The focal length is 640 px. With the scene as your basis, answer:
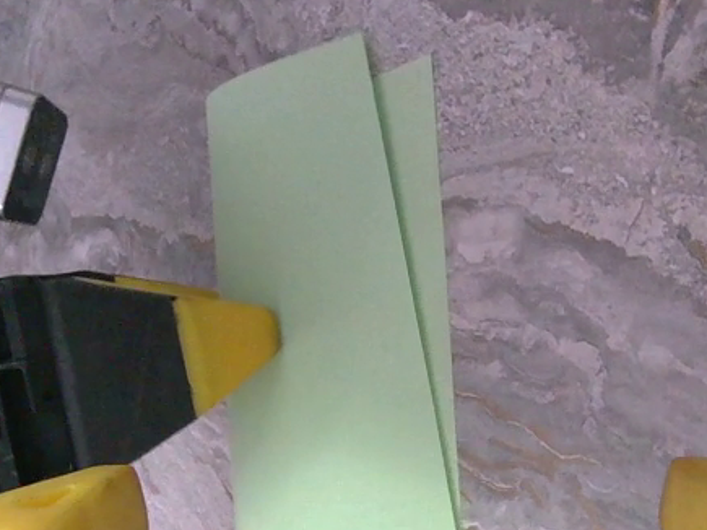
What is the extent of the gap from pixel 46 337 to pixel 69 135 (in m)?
0.344

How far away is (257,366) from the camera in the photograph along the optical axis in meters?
0.201

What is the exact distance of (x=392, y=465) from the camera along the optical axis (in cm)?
21.1

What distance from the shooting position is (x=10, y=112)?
0.676 feet

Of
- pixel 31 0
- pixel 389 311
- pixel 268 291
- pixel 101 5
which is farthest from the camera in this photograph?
pixel 31 0

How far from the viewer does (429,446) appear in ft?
0.648

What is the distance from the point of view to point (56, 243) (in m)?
0.507

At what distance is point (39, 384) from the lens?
7.05 inches

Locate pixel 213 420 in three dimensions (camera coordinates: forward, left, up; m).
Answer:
(0.309, 0.066, -0.074)

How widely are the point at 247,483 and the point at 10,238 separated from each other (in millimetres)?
458

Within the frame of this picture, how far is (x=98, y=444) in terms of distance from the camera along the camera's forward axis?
177 mm

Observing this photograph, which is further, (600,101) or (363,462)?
(363,462)

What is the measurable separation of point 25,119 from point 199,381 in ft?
0.335

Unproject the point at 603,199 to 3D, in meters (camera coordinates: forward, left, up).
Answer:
(0.151, -0.061, 0.016)

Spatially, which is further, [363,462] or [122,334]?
[363,462]

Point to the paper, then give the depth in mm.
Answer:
(330, 399), 237 mm

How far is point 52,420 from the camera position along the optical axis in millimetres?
182

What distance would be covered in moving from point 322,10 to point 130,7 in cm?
19.9
